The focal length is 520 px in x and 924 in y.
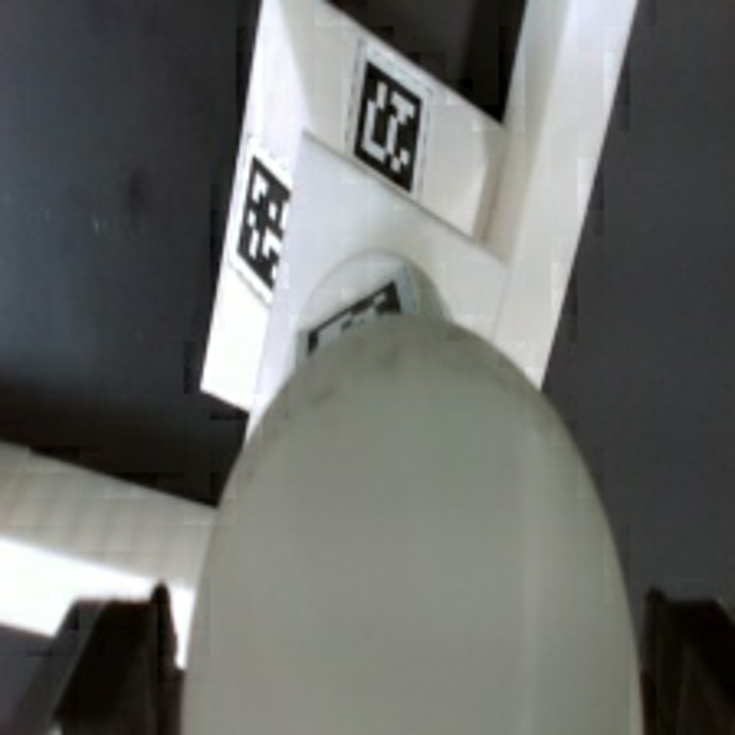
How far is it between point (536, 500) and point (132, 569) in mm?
152

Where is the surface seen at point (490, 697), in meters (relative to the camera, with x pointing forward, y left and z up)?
(0.066, -0.015, -0.024)

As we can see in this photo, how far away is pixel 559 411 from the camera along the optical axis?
222 mm

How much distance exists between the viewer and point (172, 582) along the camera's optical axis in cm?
17.8

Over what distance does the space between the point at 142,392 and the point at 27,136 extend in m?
0.060

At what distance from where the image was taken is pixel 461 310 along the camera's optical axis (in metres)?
0.134

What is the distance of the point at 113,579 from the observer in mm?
176

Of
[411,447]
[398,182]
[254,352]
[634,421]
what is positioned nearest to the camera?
[411,447]

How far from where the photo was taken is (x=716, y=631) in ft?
0.247

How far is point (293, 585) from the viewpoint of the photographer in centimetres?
6.7

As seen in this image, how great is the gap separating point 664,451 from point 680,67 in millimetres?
95

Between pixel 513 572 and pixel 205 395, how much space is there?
155 mm

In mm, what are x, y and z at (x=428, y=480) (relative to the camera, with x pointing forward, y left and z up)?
(68, -7, -9)

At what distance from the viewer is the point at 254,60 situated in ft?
0.550

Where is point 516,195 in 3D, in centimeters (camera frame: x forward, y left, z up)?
(16.9, -4.7, 3.1)

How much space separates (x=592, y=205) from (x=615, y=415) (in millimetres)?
57

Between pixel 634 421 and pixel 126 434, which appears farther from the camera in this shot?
pixel 634 421

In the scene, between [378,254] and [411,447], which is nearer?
[411,447]

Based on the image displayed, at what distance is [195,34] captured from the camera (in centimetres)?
16.9

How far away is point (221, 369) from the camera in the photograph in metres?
0.195

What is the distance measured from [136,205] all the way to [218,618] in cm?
13.5

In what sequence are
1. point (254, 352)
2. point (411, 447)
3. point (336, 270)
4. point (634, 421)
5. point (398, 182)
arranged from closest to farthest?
point (411, 447) < point (336, 270) < point (398, 182) < point (254, 352) < point (634, 421)

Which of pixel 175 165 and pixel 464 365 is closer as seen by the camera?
pixel 464 365
